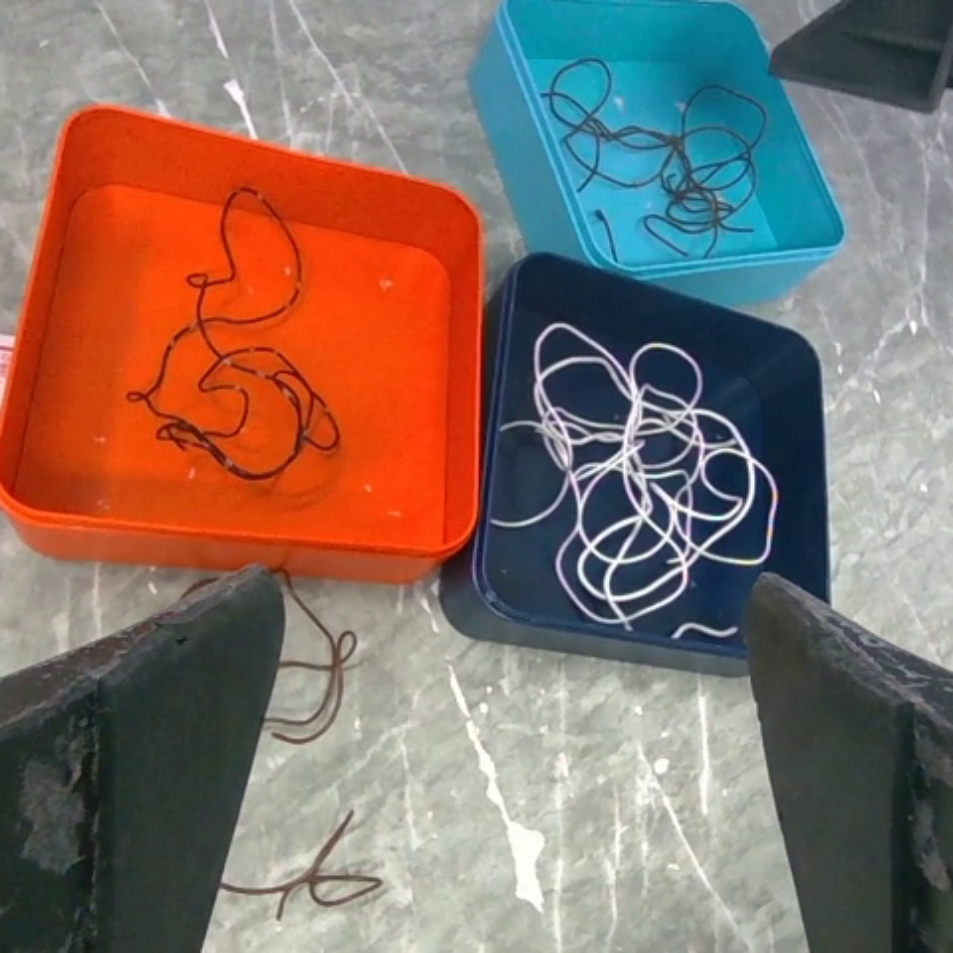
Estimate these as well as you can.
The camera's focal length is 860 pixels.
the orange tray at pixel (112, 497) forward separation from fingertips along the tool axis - 14.2 cm
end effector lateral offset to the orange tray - left by 18.0 cm
